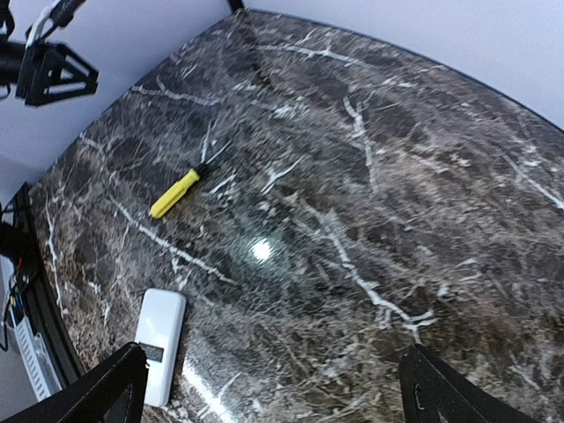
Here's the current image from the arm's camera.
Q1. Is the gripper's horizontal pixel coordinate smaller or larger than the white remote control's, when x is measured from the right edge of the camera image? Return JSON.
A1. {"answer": "smaller"}

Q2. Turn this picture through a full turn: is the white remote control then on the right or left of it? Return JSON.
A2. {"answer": "left"}

